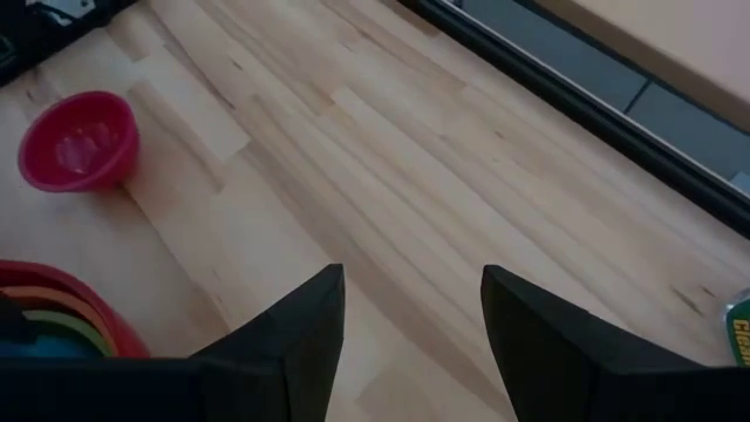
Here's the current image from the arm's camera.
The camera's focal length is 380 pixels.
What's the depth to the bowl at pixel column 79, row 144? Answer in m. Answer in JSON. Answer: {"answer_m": 0.413}
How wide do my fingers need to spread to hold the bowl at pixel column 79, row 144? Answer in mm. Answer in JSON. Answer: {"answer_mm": 117}
